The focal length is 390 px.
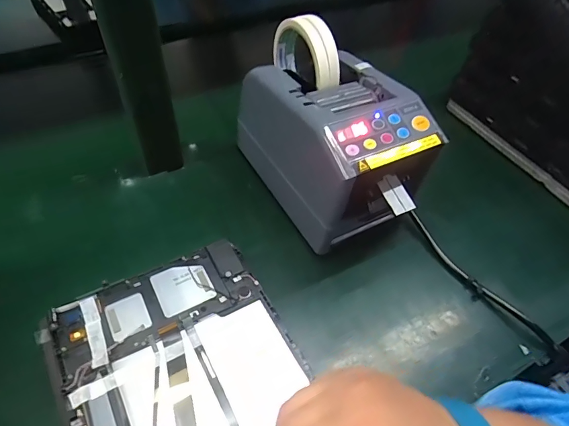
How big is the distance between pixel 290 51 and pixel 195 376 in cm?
32.8

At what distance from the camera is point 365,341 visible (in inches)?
12.88

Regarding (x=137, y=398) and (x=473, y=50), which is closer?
(x=137, y=398)

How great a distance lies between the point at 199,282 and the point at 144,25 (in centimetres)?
22.3

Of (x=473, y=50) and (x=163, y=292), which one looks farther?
(x=473, y=50)

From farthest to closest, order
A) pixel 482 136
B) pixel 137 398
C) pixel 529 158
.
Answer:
pixel 482 136
pixel 529 158
pixel 137 398

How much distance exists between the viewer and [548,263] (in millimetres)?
389

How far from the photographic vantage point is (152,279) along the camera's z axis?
1.014ft

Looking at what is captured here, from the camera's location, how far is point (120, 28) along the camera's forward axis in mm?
332

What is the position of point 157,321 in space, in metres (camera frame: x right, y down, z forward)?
(-0.094, 0.080, 0.287)

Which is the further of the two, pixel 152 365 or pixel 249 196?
pixel 249 196

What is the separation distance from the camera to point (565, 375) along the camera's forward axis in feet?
2.91

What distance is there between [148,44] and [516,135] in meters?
0.45

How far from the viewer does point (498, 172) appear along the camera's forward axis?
0.51 meters

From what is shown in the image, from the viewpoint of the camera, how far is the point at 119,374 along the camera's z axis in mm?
261

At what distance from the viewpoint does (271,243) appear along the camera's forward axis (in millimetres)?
396

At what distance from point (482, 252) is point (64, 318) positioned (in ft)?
1.25

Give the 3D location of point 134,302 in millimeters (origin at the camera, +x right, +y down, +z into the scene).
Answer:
(-114, 68, 295)

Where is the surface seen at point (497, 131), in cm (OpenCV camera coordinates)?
(28.3, -10.8, 51.6)

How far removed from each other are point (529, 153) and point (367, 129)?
29.8cm

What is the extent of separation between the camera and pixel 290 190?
38.6cm

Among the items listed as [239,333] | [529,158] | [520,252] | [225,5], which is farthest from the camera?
[225,5]

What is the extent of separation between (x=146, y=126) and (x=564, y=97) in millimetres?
464
